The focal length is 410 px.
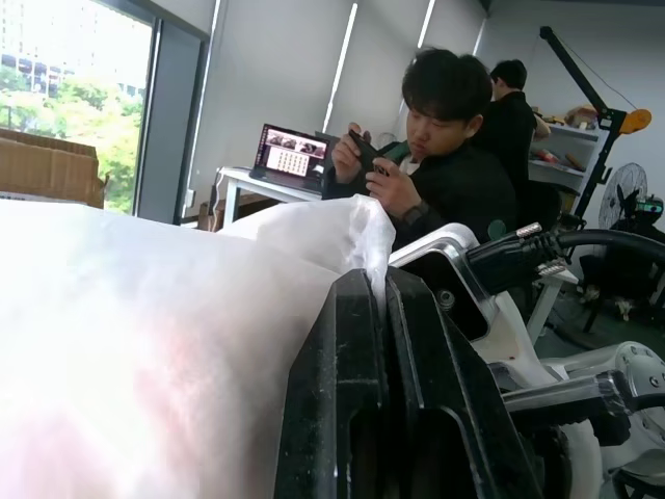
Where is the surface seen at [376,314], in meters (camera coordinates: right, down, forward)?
(0.008, 0.011, 0.072)

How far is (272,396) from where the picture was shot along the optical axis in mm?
70

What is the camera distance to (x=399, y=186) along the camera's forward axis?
0.820 m

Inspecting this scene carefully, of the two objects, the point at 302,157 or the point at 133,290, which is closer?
the point at 133,290

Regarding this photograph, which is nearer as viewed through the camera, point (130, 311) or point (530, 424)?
point (130, 311)

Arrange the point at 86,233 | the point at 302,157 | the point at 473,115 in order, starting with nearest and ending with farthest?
the point at 86,233 < the point at 473,115 < the point at 302,157

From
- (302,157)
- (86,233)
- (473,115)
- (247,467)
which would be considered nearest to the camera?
(247,467)

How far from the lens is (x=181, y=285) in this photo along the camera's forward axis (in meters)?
0.077

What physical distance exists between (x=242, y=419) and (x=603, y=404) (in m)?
0.092

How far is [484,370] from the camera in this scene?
6.4 centimetres

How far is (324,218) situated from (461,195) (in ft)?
2.954

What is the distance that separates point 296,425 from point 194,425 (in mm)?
18

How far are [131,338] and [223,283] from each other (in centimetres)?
1.9

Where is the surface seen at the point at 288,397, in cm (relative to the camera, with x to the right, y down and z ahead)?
(-0.7, 2.2, 6.2)

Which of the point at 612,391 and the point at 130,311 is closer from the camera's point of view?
the point at 130,311

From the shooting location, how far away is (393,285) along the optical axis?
80mm

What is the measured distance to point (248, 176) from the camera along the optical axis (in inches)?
64.63

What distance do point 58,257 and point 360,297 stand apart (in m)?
0.062

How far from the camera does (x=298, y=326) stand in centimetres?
8.0

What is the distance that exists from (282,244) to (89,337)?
0.047 metres

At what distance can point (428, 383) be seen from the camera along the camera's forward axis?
0.197 ft

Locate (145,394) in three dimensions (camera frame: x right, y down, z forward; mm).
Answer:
(-31, 23, 66)

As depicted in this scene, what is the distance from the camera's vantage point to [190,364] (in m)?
0.068
